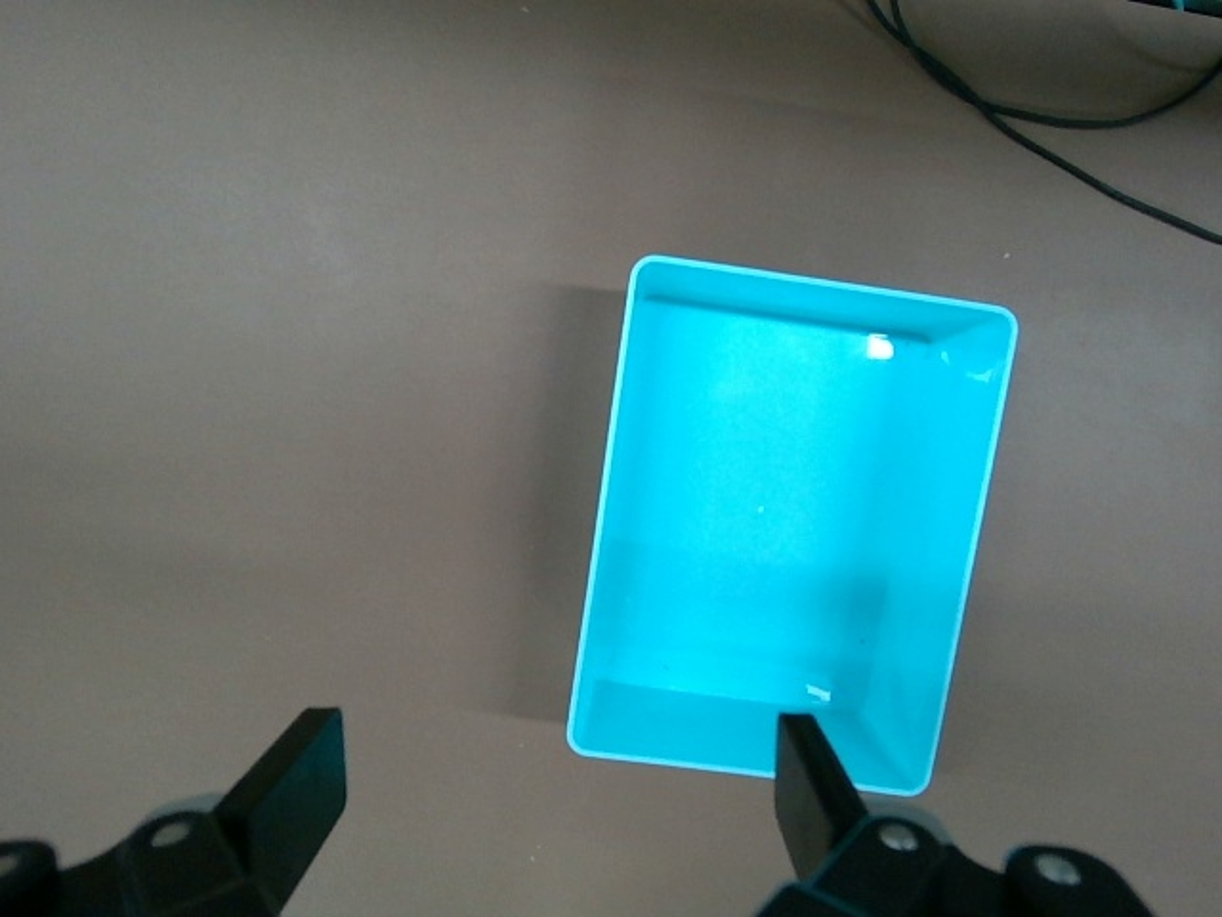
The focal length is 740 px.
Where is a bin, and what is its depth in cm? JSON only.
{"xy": [787, 524], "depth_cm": 56.4}
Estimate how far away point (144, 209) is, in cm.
54.0
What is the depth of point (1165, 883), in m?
0.596
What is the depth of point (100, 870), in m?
0.104
